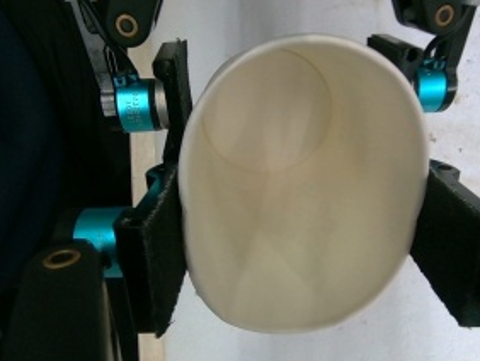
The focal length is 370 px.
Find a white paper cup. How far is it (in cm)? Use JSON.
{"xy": [305, 160], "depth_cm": 15.3}
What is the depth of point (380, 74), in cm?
9.0
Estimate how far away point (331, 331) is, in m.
0.205
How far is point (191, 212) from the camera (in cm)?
9.3
